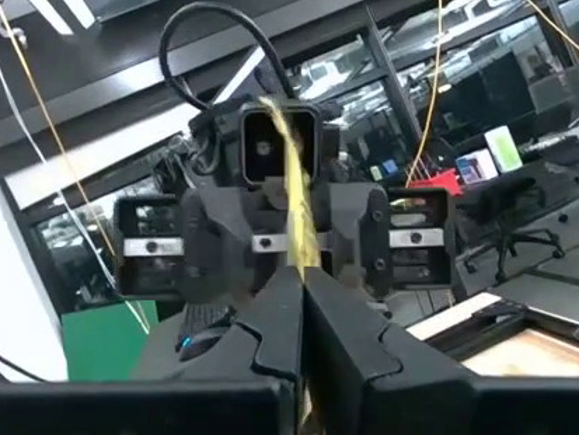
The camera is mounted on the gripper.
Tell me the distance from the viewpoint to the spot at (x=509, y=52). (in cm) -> 379 cm
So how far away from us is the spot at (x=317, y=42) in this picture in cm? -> 357 cm
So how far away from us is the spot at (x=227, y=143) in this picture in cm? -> 31 cm
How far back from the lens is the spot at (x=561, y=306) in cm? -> 262 cm
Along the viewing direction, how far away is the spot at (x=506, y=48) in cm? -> 379 cm
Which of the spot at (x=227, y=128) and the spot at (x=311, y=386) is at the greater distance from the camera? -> the spot at (x=227, y=128)
